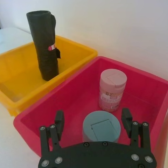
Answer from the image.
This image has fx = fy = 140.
Q1. i need the depth for the pale lid at [112, 89]
Give it in centimeters. A rough figure will do.
A1. It's 25 cm away.

Q2. What distance is there between the squat jar at [101, 126] and the pale lid at [112, 89]? Give it in centimeters. A rough figure will do.
A2. It's about 9 cm.

Q3. Please verify whether the lens is less than 7.9 cm from the squat jar at [101, 126].
A3. No.

Q4. Work out how far the spot at pixel [3, 64] is from the camera's viewpoint. Give it in centimeters. A rough figure will do.
A4. Roughly 34 cm.

Q5. how far away is the spot at pixel [57, 38] from the camera in this shot
Give it in centimeters. A rough figure will do.
A5. Estimated at 41 cm.

Q6. distance camera the spot at pixel [10, 7]
Give it in centimeters. A rough figure will do.
A6. About 60 cm from the camera.

